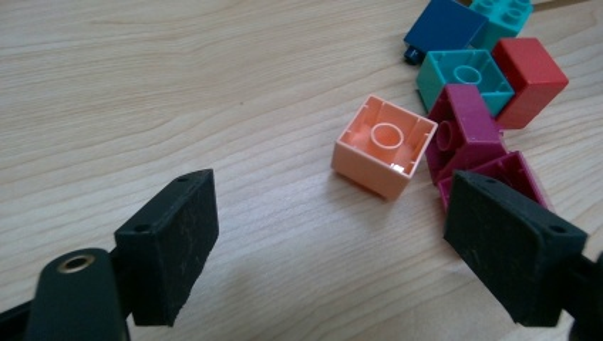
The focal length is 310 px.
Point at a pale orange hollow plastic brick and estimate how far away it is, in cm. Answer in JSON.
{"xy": [384, 139], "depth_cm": 13.3}
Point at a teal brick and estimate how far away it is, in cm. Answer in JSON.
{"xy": [464, 67], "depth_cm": 15.0}
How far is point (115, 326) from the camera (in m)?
0.047
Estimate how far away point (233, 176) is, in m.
0.139
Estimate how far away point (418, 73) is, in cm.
16.3
